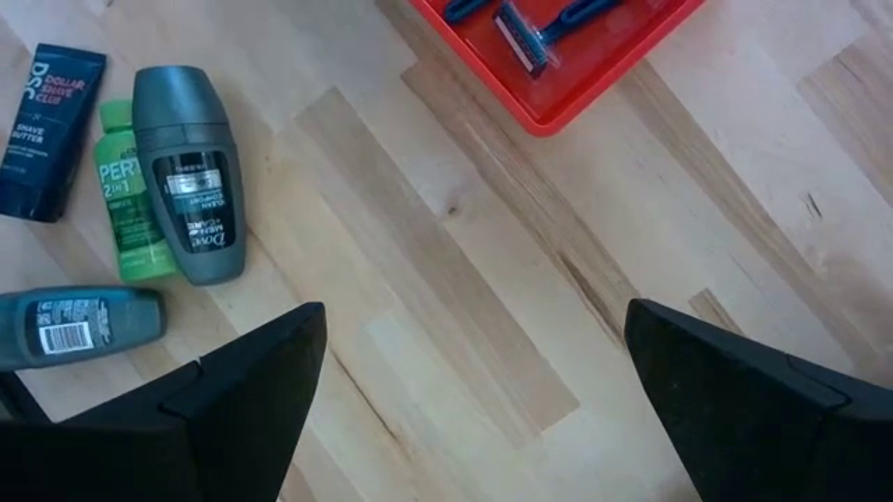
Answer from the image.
Operator: Quick one: fingertip distance to the grey oval bottle (cm)?
Robot: 18.4
Operator: How far across, left or right, is the green tube from the jaws (cm)? Positive means right.
Robot: -18.0
Operator: How far must the end effector move forward until its tips are level with the green tube (cm)?
Robot: 13.4
